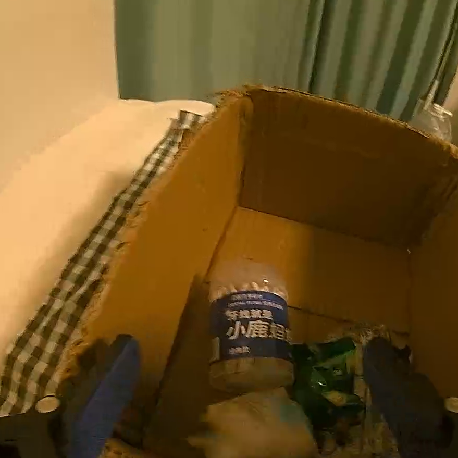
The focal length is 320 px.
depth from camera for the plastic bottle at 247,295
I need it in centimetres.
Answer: 21.9 centimetres
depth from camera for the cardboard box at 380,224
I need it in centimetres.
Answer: 30.8 centimetres
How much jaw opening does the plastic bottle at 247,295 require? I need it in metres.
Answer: 0.053 metres
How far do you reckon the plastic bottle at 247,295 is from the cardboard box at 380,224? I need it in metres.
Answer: 0.172 metres
